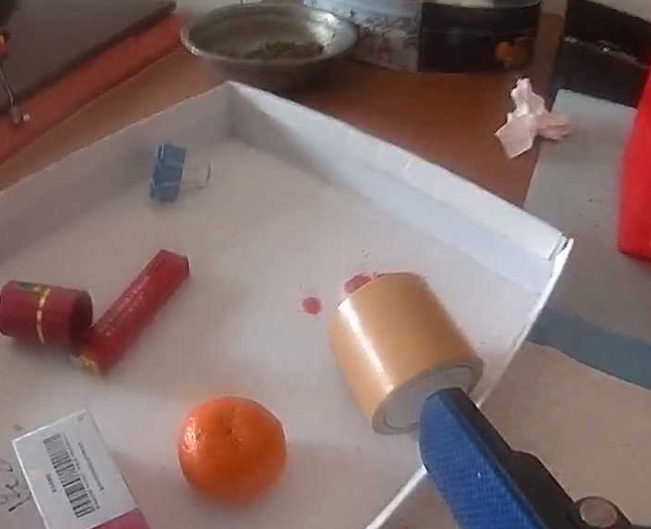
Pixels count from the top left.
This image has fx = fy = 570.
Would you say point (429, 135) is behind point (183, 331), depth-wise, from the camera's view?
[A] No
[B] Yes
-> [B]
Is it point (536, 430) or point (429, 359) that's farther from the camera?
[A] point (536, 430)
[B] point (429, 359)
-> [A]
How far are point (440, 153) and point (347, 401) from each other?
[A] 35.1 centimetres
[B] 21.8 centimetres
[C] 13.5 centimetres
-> [B]
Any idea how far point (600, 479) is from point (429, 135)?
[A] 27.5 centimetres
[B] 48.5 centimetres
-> [A]
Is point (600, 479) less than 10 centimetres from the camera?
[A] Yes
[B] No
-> [B]
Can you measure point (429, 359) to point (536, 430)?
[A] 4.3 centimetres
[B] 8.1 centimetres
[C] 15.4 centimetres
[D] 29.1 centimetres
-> [B]
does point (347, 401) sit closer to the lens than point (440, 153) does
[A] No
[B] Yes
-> [B]
